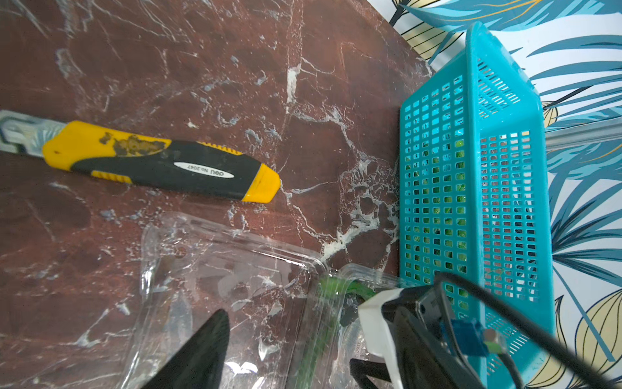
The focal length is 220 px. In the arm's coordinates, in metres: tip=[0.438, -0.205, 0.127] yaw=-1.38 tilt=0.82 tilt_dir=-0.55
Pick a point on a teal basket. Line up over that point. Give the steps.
Teal basket: at (474, 187)
Spot straight below the gripper: (236, 270)
Gap right in the image ≈ 0.186 m
Gap up in the image ≈ 0.067 m
Image right, in the arm's axes = (cos(yaw), sin(yaw)) = (cos(-1.38), sin(-1.38)) = (0.190, -0.982)
Image up, in the arm's axes = (-sin(yaw), cos(yaw)) = (0.982, 0.190)
Move = gap right × image right + gap up × image up = 0.186 × (0.190, -0.982) + 0.067 × (0.982, 0.190) = (0.101, -0.170) m
Target = tip + move = (0.438, -0.205) + (0.101, -0.170) = (0.539, -0.375) m
Length of the move = √(0.101² + (-0.170)²) = 0.198 m
Lined up before the move (within 0.02 m)? 0.198 ≥ 0.02, so no
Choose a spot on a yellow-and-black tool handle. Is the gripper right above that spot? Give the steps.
Yellow-and-black tool handle: at (208, 169)
Spot straight below the gripper: (236, 270)
Gap right in the image ≈ -0.028 m
Gap up in the image ≈ 0.073 m
Image right, in the arm's axes = (cos(yaw), sin(yaw)) = (cos(-1.38), sin(-1.38)) = (0.190, -0.982)
Image up, in the arm's axes = (-sin(yaw), cos(yaw)) = (0.982, 0.190)
Move = gap right × image right + gap up × image up = -0.028 × (0.190, -0.982) + 0.073 × (0.982, 0.190) = (0.066, 0.041) m
Target = tip + move = (0.438, -0.205) + (0.066, 0.041) = (0.504, -0.164) m
Length of the move = √(0.066² + 0.041²) = 0.078 m
Lined up (within 0.02 m)? 0.078 ≥ 0.02, so no
